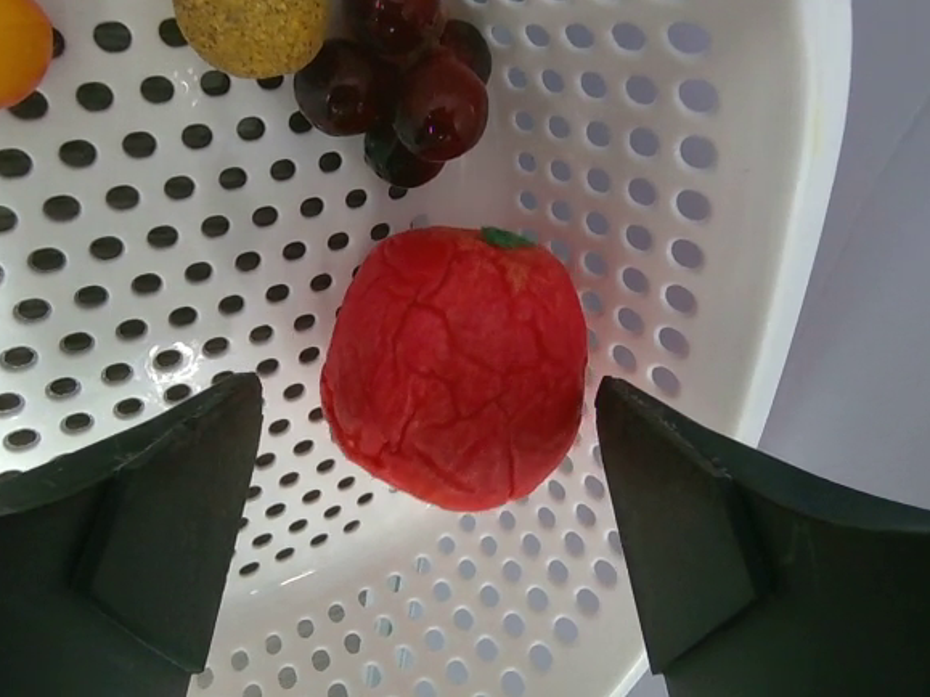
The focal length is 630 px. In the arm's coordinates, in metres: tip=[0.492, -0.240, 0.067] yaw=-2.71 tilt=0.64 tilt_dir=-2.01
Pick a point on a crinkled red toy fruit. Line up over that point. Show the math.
Crinkled red toy fruit: at (455, 371)
Spot straight below the gripper: (425, 386)
Error right in the picture ≈ 0.000 m
Error up in the picture ≈ 0.012 m
Picture right, in the arm's axes = (cos(yaw), sin(yaw)) = (cos(-2.71), sin(-2.71)) = (-0.908, -0.418)
Picture up, in the arm's axes = (-sin(yaw), cos(yaw)) = (0.418, -0.908)
Move = error right × picture right + error up × picture up = 0.000 × (-0.908, -0.418) + 0.012 × (0.418, -0.908) = (0.005, -0.011) m
Target = tip + move = (0.492, -0.240) + (0.005, -0.011) = (0.497, -0.251) m
Length of the move = √(0.005² + (-0.011)²) = 0.012 m
Lined up to begin with (within 0.02 m)? 0.012 < 0.02, so yes
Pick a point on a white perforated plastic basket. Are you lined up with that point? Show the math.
White perforated plastic basket: at (140, 235)
Spot straight below the gripper: (425, 386)
Error right in the picture ≈ -0.052 m
Error up in the picture ≈ 0.034 m
Picture right, in the arm's axes = (cos(yaw), sin(yaw)) = (cos(-2.71), sin(-2.71)) = (-0.908, -0.418)
Picture up, in the arm's axes = (-sin(yaw), cos(yaw)) = (0.418, -0.908)
Move = error right × picture right + error up × picture up = -0.052 × (-0.908, -0.418) + 0.034 × (0.418, -0.908) = (0.061, -0.009) m
Target = tip + move = (0.492, -0.240) + (0.061, -0.009) = (0.553, -0.249) m
Length of the move = √(0.061² + (-0.009)²) = 0.062 m
Lined up (within 0.02 m)? 0.062 ≥ 0.02, so no
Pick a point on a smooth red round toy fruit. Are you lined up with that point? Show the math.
Smooth red round toy fruit: at (440, 122)
Spot straight below the gripper: (425, 386)
Error right in the picture ≈ 0.006 m
Error up in the picture ≈ 0.060 m
Picture right, in the arm's axes = (cos(yaw), sin(yaw)) = (cos(-2.71), sin(-2.71)) = (-0.908, -0.418)
Picture up, in the arm's axes = (-sin(yaw), cos(yaw)) = (0.418, -0.908)
Move = error right × picture right + error up × picture up = 0.006 × (-0.908, -0.418) + 0.060 × (0.418, -0.908) = (0.020, -0.057) m
Target = tip + move = (0.492, -0.240) + (0.020, -0.057) = (0.512, -0.297) m
Length of the move = √(0.020² + (-0.057)²) = 0.060 m
Lined up (within 0.02 m)? 0.060 ≥ 0.02, so no
